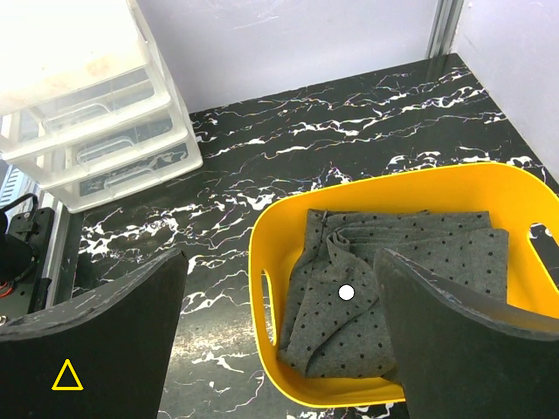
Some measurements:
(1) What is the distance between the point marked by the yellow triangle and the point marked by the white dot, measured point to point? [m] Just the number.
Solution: 0.343
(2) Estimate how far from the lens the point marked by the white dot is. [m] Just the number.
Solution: 0.386
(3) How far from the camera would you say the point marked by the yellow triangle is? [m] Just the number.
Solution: 0.068
